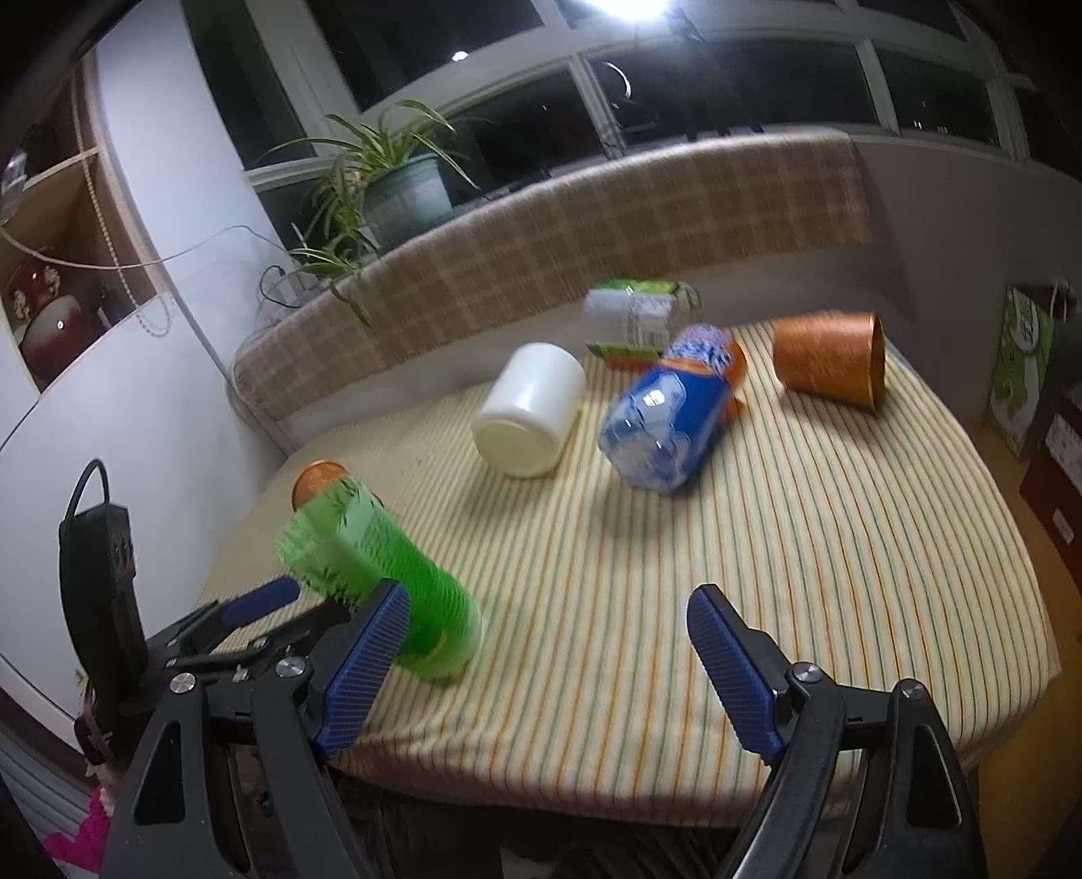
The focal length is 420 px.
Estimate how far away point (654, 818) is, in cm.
14.2
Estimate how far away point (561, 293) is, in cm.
43.7
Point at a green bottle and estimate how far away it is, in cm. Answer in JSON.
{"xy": [339, 544], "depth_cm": 16.4}
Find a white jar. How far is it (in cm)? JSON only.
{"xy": [524, 422], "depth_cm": 29.7}
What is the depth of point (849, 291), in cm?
36.3
